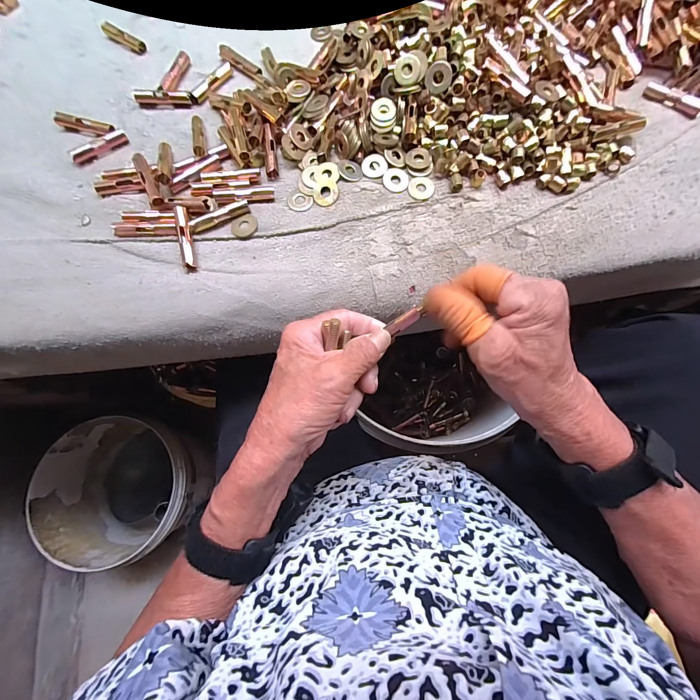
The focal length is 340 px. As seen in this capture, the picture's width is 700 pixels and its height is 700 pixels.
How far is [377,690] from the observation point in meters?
0.139

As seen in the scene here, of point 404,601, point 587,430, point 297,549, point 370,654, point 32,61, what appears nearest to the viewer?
point 370,654

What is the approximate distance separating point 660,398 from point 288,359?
0.967ft

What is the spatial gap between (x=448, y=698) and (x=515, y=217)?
0.297 metres

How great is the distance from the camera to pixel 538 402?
209 millimetres

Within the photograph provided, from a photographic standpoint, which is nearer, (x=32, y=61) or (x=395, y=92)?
(x=395, y=92)

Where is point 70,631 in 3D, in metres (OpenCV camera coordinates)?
(-0.514, 0.518, 0.630)

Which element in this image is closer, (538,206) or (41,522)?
(538,206)

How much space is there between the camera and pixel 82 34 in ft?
1.105

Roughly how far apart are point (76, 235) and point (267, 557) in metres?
0.287

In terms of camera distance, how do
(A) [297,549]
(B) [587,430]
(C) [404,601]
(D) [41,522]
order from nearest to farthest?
(C) [404,601]
(B) [587,430]
(A) [297,549]
(D) [41,522]

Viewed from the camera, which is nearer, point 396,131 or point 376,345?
point 376,345

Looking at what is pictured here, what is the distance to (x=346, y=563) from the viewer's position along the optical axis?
0.687 ft

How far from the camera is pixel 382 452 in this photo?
0.422m

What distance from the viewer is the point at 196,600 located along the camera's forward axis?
0.710ft

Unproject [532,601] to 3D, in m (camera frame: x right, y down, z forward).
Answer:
(0.100, 0.137, 0.187)

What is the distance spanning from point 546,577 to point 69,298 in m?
0.383

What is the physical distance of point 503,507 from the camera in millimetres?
293

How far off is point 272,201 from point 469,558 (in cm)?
30.2

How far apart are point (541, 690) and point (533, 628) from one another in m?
0.053

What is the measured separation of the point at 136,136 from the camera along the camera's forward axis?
0.994 ft

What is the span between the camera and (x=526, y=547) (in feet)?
0.817

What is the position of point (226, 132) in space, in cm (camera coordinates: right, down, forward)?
(-10.7, -18.8, 29.5)
